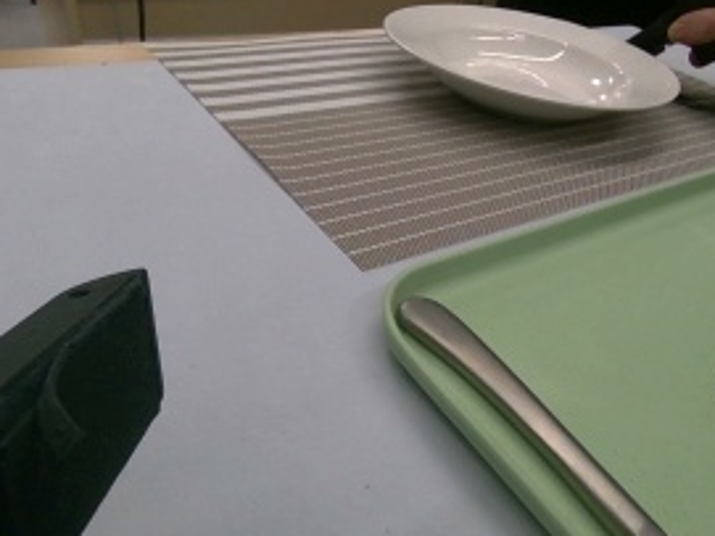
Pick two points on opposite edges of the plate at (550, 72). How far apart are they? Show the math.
True size ≈ 19.4 cm
Edge pixels: (390, 38), (675, 95)
Size in the image = √((675 − 390)² + (95 − 38)²) = 291 px
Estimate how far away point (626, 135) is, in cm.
40.4
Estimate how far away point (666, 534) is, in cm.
15.3
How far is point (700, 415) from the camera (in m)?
0.198
